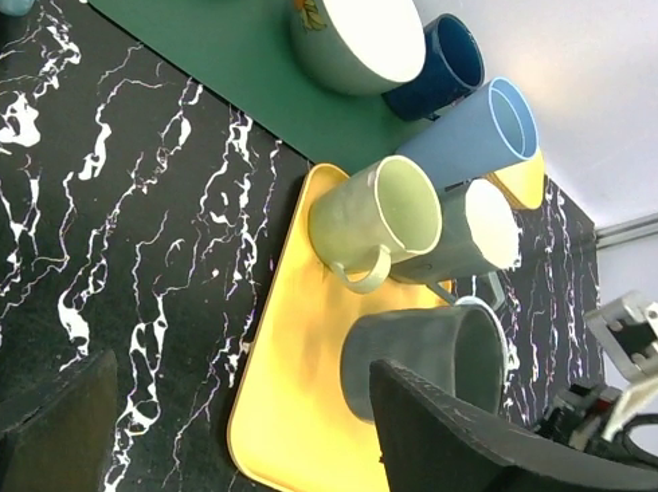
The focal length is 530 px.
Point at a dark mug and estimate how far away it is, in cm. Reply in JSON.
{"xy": [453, 74], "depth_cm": 54.2}
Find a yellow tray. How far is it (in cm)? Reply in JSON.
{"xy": [297, 440], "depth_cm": 42.5}
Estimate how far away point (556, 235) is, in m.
0.813
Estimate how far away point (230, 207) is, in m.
0.442
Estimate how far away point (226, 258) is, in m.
0.427
